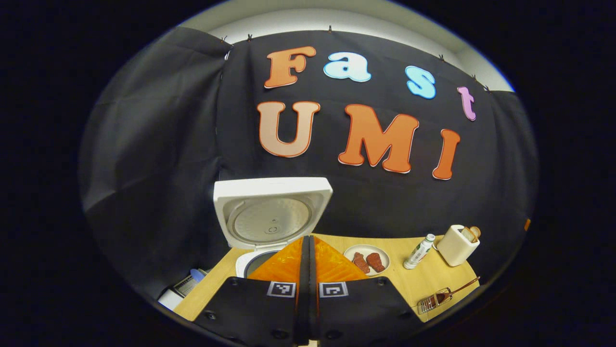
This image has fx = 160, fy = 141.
front-most of the small bottle at (418, 252), the plate at (353, 250): small bottle
front-most of the spot at (435, 127), the spot at (206, 152): spot at (435, 127)
front-most of the spot at (314, 283), the spot at (341, 138): spot at (314, 283)
front-most of the spot at (263, 118), the spot at (374, 260): spot at (374, 260)
dist the plate at (353, 250) to the small bottle at (418, 252) (cm): 28.7
camera-to-spot at (367, 212) distance (cm): 73.8
distance from the spot at (263, 118) to the spot at (435, 127) (cm): 90.3
the spot at (341, 138) ↔ the spot at (206, 152) distance (cm): 74.1
